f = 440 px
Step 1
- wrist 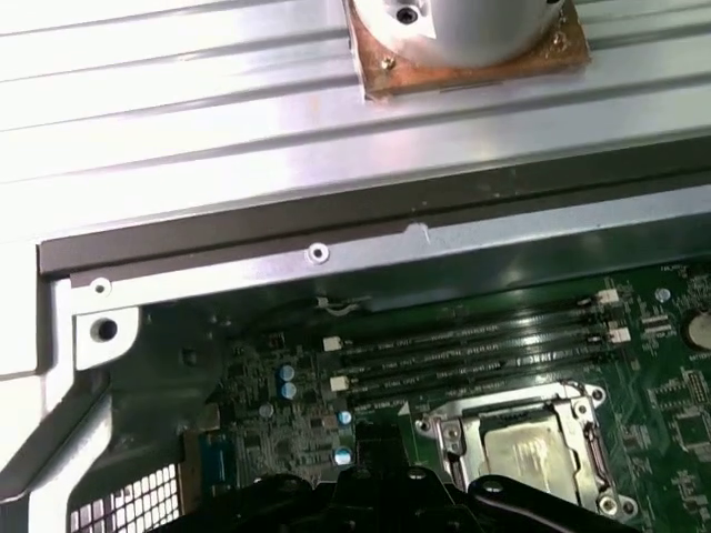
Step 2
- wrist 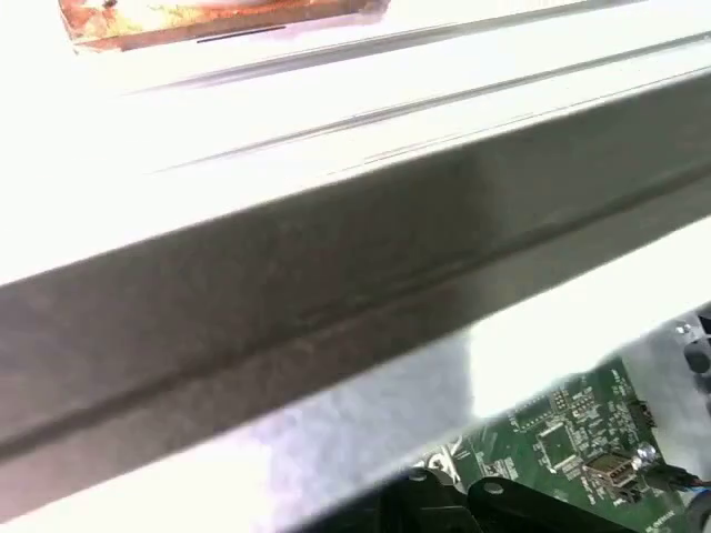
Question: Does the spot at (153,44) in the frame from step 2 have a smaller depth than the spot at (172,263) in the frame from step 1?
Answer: no

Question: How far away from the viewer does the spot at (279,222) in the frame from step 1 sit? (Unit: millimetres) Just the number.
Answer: 101

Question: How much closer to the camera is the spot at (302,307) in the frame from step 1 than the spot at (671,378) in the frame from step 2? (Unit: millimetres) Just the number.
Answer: 34

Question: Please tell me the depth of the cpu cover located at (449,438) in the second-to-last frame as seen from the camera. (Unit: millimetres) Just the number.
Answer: 225

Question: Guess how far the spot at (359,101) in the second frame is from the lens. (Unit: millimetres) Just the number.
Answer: 269

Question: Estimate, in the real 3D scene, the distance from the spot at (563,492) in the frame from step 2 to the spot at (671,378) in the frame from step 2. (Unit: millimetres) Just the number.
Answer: 97

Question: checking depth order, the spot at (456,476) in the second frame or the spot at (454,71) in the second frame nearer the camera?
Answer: spot at (456,476) in the second frame

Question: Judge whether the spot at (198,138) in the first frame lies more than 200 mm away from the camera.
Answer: yes

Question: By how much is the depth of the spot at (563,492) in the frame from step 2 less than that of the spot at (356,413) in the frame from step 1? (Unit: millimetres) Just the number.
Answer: 43

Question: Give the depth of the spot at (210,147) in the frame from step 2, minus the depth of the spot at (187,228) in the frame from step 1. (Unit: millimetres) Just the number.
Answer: 145

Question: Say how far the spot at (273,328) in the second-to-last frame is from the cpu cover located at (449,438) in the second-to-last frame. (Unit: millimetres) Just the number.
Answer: 108

